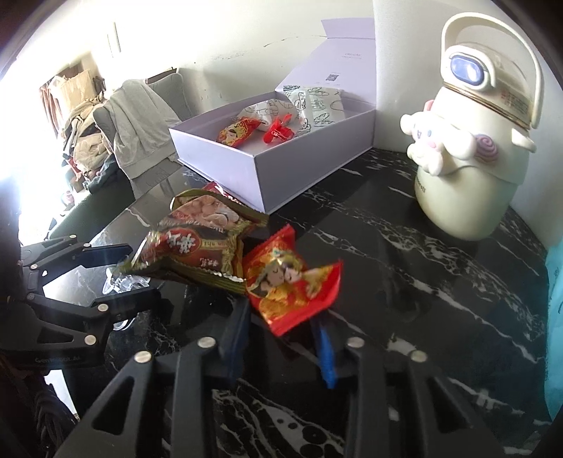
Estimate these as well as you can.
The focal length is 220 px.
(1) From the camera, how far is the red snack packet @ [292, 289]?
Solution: It's about 0.106 metres away.
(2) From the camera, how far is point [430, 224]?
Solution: It's about 0.162 metres away.
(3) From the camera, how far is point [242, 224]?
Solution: It's about 0.152 metres away.
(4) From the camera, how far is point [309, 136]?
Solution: It's about 0.170 metres away.
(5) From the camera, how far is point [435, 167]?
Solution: It's about 0.110 metres away.
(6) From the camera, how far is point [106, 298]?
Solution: It's about 0.104 metres away.
